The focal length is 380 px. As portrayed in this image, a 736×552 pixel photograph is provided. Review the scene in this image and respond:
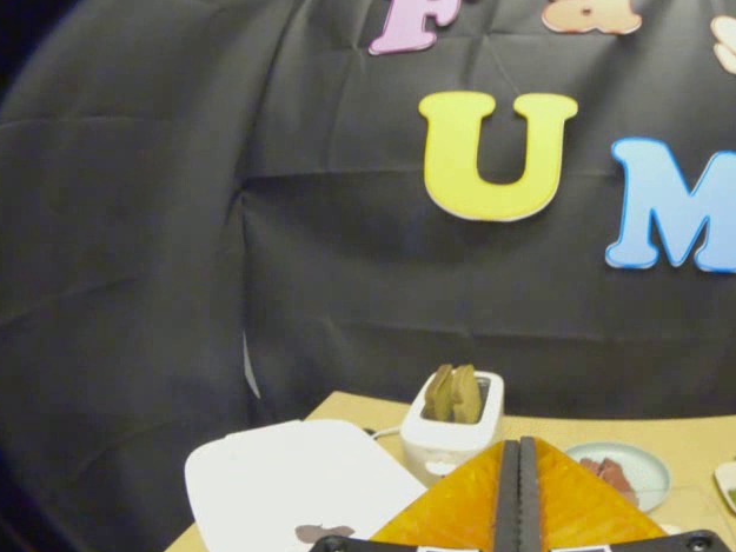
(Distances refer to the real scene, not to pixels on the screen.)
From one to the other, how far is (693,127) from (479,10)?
62.1 cm

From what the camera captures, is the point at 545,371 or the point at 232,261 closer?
the point at 545,371

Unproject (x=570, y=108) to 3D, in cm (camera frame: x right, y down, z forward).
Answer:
(39.5, -41.6, 64.0)

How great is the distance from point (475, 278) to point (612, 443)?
1.612 ft

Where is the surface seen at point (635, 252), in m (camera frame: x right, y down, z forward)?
(0.541, -0.059, 0.627)

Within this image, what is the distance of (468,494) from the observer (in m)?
0.080

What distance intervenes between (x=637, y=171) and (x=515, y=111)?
309mm

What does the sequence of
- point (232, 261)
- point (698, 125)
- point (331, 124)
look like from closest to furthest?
point (698, 125) < point (331, 124) < point (232, 261)

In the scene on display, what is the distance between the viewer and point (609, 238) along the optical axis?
648 millimetres

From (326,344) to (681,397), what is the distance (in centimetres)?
90.4

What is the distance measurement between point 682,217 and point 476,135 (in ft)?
1.626

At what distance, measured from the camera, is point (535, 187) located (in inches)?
27.64

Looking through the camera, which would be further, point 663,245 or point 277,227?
point 277,227

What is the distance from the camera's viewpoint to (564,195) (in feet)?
2.229

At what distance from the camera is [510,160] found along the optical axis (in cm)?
72.7

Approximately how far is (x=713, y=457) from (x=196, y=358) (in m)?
1.213

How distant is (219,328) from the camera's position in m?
0.973

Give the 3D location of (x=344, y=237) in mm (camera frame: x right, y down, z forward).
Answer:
(-59, -103, 902)

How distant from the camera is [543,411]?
77.6cm

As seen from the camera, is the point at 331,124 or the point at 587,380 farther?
the point at 331,124

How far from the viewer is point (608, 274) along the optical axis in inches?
25.92

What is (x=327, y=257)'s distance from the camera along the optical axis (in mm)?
927

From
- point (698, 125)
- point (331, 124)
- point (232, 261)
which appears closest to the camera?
point (698, 125)
